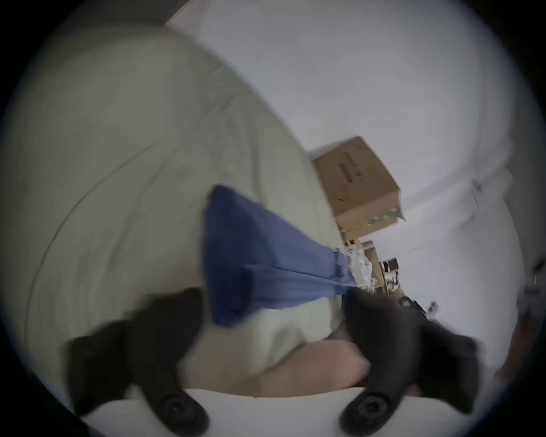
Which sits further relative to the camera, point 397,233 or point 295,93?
point 397,233

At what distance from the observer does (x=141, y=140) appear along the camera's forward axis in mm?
111

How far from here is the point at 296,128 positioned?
3.535 feet

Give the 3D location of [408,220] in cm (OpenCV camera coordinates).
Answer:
(267.1, 2.3, 248.1)

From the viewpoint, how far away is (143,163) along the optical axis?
11.0 centimetres

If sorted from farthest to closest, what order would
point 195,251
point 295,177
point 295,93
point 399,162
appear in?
point 399,162, point 295,93, point 295,177, point 195,251

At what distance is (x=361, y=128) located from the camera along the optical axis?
1.063 metres

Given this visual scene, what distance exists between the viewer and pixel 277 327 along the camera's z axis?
7.29 inches

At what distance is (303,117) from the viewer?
1.002 metres

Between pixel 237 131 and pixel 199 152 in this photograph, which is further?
pixel 237 131

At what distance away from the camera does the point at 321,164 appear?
4.170ft

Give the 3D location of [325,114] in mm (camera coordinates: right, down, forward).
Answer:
(376, -760, 975)

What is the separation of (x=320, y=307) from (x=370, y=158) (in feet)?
3.763

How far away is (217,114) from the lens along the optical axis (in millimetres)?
251

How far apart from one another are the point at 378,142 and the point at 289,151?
1112mm

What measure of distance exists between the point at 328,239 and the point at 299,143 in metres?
0.770

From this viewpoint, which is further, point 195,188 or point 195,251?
point 195,188

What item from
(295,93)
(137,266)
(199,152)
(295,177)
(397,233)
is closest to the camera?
(137,266)

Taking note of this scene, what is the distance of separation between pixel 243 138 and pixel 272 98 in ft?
2.750

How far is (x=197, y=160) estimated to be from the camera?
0.171m

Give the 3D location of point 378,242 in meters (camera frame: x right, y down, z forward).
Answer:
(2.166, 0.476, 2.869)

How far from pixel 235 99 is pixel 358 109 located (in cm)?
105.0

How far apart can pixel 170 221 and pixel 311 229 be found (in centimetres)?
41.2
